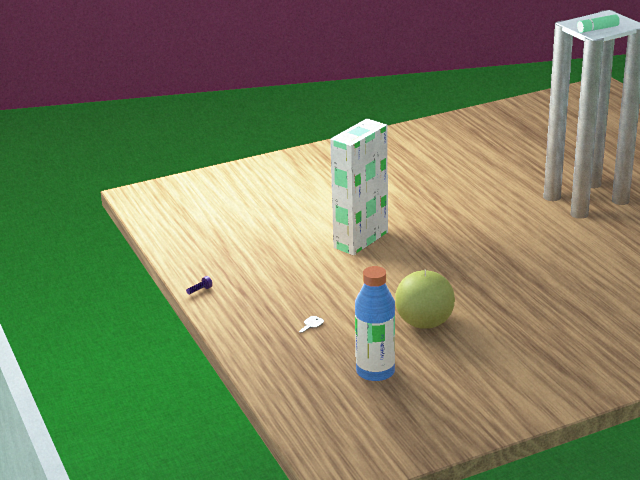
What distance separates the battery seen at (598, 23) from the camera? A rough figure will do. 189 cm
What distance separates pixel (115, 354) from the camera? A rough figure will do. 304 cm
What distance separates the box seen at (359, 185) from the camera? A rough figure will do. 189 cm
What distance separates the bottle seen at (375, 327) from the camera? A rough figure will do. 161 cm
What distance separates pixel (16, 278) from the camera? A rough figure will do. 337 cm
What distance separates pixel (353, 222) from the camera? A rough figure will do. 191 cm
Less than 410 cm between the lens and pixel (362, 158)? yes
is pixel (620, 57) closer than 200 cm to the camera no
